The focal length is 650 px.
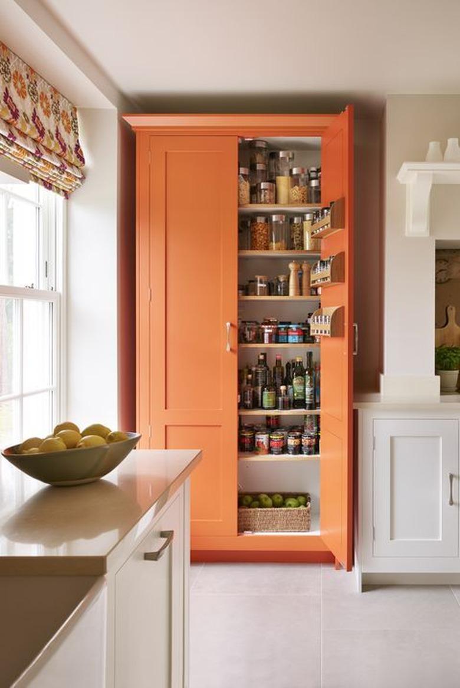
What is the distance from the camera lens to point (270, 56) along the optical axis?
9.74 ft

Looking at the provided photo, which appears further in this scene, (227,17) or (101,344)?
(101,344)

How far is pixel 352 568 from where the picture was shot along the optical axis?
327cm

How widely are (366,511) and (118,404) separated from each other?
1.38m

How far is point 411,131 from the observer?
3.41m

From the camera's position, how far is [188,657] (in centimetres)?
198

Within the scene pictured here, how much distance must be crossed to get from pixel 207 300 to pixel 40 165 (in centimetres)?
110

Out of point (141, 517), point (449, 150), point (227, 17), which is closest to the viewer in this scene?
point (141, 517)

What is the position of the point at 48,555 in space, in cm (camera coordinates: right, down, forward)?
(-31, 36, 110)

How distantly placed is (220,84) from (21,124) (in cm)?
112

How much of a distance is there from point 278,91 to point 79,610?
3.06 meters

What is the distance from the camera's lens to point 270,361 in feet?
12.9

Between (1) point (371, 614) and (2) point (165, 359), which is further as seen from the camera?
(2) point (165, 359)

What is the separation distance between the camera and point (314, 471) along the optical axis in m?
3.91

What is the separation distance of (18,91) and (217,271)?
1.32 metres

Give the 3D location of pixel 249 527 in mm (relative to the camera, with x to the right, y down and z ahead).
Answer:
(108, 1008, 3588)

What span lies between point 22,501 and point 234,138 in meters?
2.54

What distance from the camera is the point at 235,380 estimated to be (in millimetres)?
3514

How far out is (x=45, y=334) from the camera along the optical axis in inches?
131

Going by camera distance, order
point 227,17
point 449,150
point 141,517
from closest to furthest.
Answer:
point 141,517 < point 227,17 < point 449,150

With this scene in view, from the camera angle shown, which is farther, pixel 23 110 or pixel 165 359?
pixel 165 359

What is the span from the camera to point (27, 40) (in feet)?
8.50

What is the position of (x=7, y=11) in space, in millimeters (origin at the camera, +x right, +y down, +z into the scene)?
(-794, -1188, 2338)
